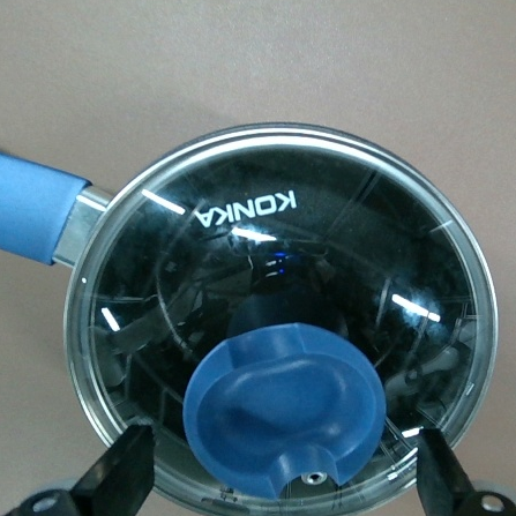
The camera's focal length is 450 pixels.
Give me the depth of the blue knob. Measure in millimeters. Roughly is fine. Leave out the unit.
138
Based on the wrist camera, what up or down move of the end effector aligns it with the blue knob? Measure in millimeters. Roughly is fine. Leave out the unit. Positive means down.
-23
